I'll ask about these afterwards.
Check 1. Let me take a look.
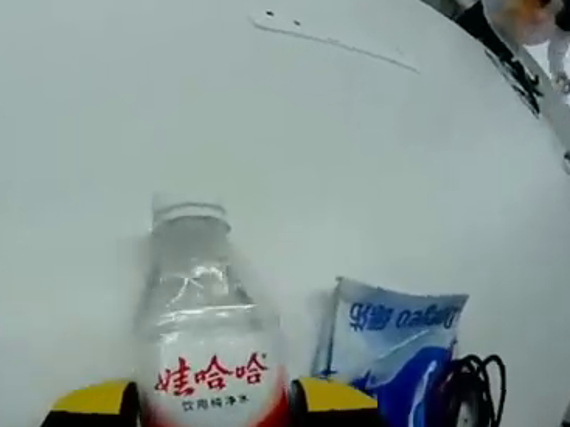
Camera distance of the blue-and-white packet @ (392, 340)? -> About 169 millimetres
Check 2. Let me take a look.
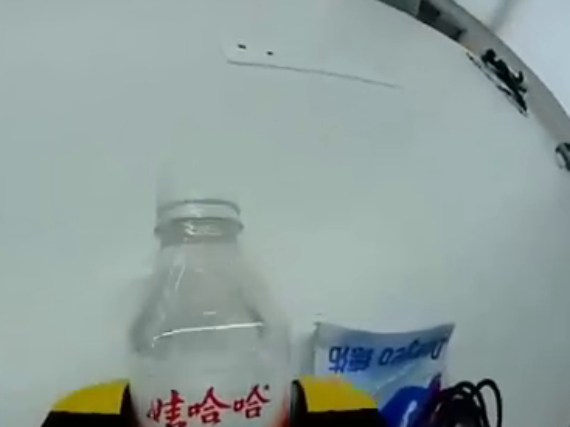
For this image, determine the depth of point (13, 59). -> About 216 millimetres
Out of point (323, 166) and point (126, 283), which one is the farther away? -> Point (323, 166)
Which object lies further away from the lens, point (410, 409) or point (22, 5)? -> Point (22, 5)
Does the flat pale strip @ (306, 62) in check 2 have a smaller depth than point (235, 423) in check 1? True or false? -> False
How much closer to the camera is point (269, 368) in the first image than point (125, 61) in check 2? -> 166 millimetres
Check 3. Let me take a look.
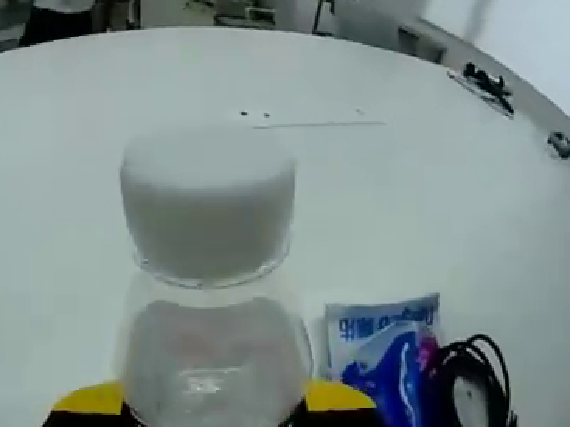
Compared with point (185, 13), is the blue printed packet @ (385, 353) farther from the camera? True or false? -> False
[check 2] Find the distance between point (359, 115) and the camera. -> About 351 millimetres
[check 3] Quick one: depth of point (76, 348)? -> About 171 millimetres
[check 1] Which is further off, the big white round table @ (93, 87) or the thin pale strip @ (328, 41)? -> The thin pale strip
